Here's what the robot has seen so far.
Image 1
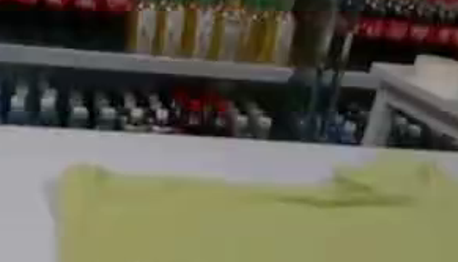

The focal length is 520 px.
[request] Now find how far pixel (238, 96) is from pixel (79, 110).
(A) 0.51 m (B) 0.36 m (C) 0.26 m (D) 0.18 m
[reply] (A)
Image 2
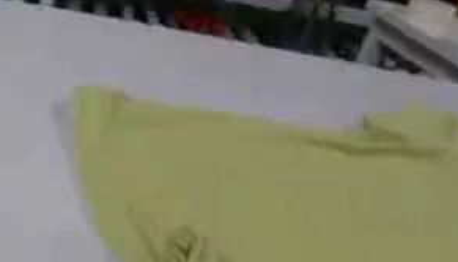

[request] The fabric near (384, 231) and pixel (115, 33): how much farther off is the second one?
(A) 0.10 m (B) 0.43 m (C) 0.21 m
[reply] (C)
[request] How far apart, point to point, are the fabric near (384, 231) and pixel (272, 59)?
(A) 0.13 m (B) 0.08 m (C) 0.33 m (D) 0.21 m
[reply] (C)
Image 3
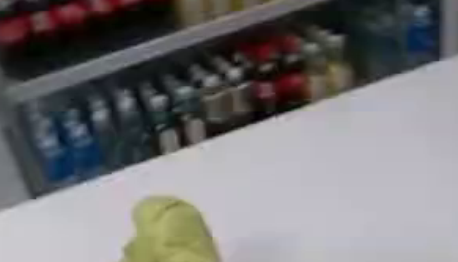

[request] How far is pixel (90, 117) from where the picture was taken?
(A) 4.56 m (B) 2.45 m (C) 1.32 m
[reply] (C)
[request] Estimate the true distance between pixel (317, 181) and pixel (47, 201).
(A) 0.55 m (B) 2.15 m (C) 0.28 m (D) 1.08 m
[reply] (C)
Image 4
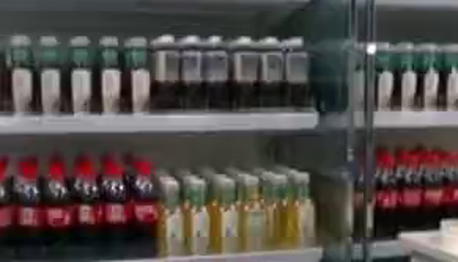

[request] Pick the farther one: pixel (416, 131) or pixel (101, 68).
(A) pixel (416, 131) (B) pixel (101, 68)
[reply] (A)
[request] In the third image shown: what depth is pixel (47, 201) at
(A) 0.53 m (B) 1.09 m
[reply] (A)
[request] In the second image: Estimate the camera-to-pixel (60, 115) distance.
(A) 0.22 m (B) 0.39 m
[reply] (B)
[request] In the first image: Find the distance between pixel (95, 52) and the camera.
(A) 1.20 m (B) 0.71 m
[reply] (A)
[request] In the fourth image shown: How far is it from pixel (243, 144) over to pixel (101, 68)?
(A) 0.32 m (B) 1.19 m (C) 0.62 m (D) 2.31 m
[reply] (C)
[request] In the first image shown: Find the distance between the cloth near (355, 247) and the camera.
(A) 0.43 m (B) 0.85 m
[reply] (A)
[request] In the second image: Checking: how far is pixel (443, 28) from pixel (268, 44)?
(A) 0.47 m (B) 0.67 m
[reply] (A)
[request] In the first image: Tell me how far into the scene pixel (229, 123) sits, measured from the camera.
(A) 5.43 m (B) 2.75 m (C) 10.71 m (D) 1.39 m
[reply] (D)
